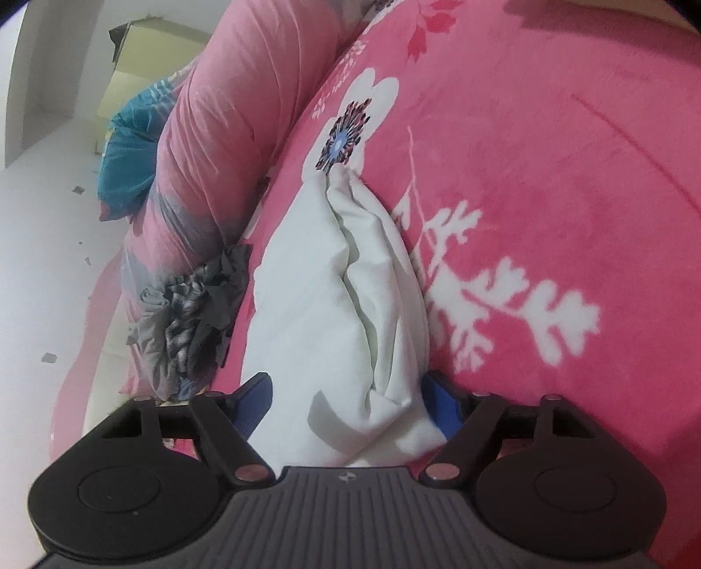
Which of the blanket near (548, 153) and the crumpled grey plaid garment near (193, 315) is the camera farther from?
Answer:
The crumpled grey plaid garment is further away.
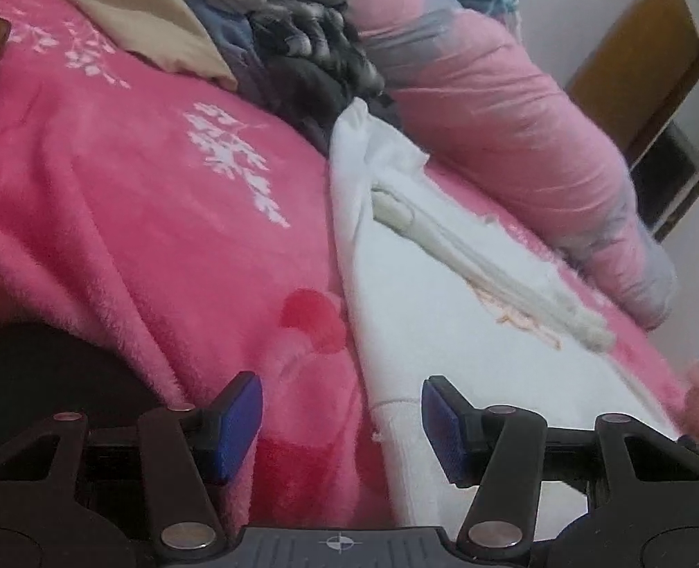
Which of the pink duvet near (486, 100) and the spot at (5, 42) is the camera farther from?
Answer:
The pink duvet near (486, 100) is further away.
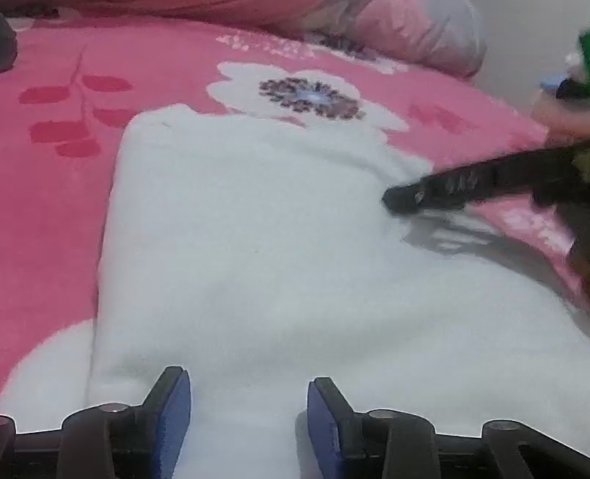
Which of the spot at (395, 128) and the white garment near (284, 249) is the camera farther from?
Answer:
The spot at (395, 128) is further away.
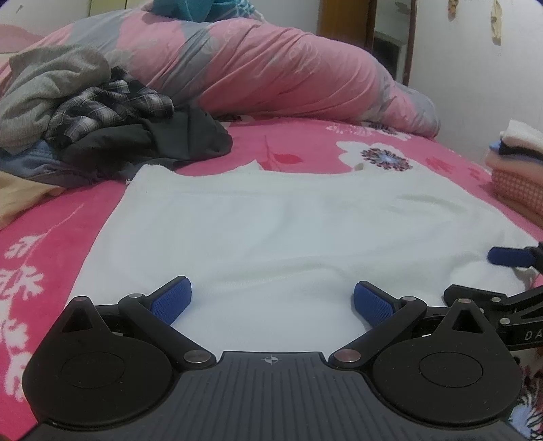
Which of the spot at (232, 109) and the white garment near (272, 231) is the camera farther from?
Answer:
The spot at (232, 109) is further away.
